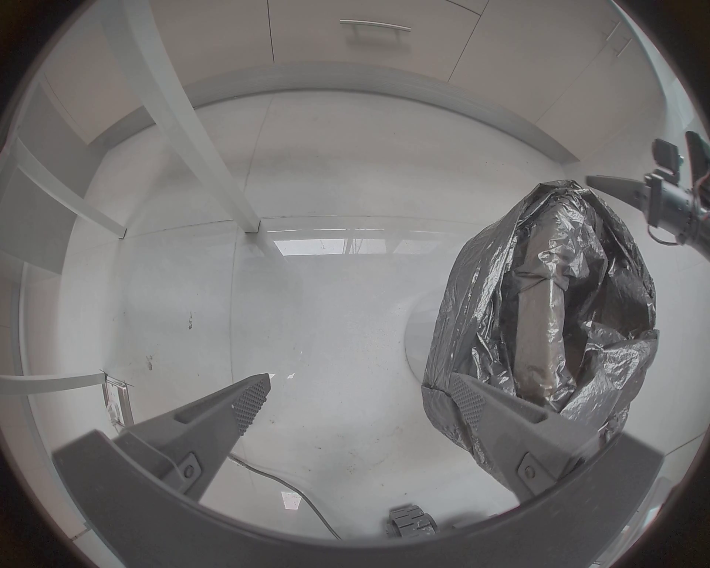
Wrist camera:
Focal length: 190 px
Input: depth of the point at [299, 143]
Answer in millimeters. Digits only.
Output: 361
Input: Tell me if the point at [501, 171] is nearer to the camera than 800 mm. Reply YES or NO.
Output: YES
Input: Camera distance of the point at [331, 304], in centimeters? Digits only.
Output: 30.2
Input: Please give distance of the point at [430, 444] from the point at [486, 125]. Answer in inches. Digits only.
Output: 37.8
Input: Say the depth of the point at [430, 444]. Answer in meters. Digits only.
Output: 0.275
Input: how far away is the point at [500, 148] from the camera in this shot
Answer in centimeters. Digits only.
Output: 46.7
